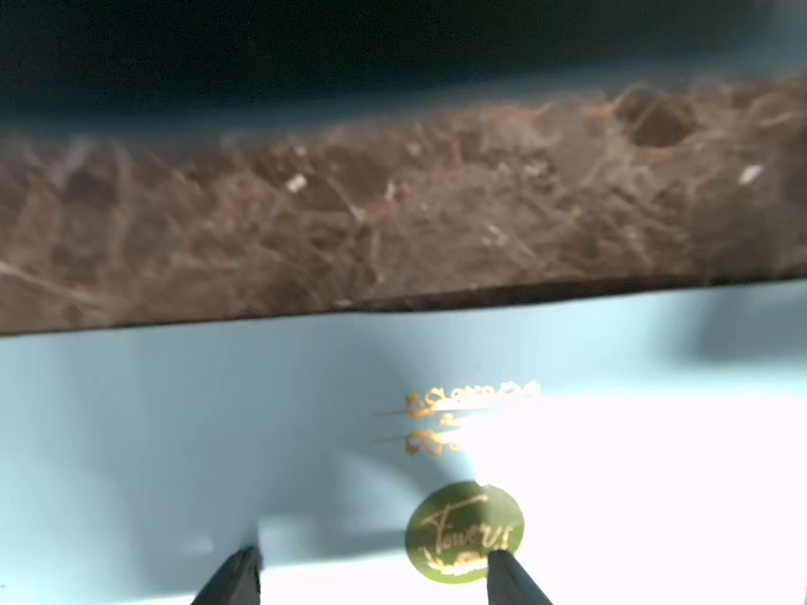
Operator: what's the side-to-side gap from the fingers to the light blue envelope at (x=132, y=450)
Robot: left by 4.7 cm
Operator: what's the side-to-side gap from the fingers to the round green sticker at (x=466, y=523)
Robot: right by 2.5 cm
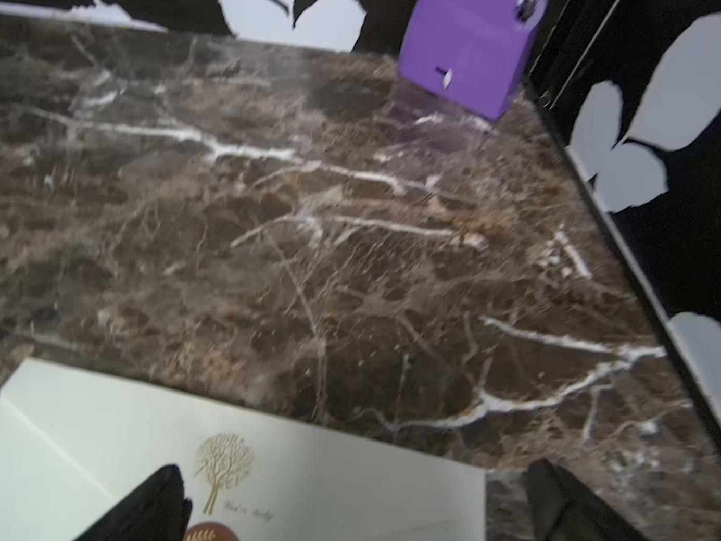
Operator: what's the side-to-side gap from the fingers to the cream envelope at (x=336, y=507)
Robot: left by 1.0 cm
